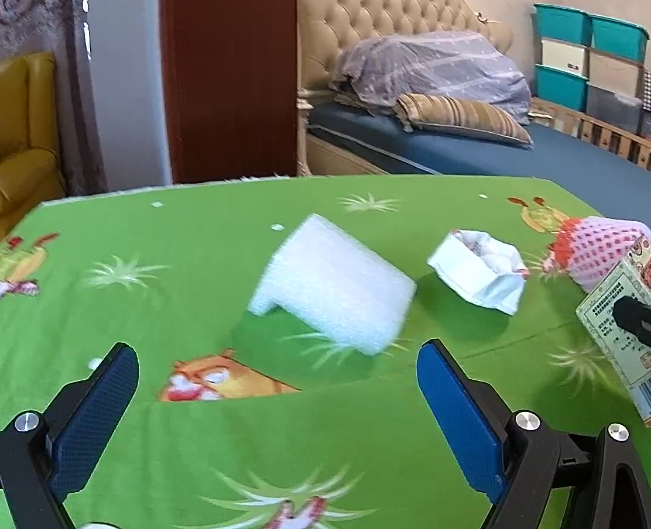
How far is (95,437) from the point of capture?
7.1 cm

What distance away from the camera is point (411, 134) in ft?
4.29

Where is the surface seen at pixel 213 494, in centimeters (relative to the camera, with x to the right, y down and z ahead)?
(-4.7, 10.5, 13.3)

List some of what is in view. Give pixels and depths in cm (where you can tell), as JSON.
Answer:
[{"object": "crumpled white paper wrapper", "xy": [479, 270], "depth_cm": 23.2}, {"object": "white foam block", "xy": [330, 290], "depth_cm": 20.1}, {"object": "cloth", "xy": [160, 448], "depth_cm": 14.8}, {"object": "pink-and-white foam fruit net", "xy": [599, 246]}]

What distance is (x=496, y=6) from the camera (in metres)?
2.25

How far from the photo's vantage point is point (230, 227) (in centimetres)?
33.7

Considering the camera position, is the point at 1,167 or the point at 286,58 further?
the point at 1,167

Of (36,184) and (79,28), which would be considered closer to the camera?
(36,184)

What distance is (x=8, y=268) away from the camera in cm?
25.4

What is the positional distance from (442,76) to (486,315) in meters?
1.73

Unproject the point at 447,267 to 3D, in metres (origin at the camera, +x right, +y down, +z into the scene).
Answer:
(0.089, 0.002, 0.253)

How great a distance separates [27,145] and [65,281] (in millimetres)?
1239

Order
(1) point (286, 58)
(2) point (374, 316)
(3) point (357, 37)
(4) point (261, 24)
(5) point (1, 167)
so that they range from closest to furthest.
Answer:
(2) point (374, 316) → (4) point (261, 24) → (1) point (286, 58) → (5) point (1, 167) → (3) point (357, 37)

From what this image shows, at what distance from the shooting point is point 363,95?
1.55 m

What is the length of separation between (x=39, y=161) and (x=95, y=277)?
966mm

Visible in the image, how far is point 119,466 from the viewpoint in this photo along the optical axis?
5.30 inches

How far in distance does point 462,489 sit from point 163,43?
736 millimetres

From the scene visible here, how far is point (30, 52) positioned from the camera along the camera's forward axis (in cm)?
97.7
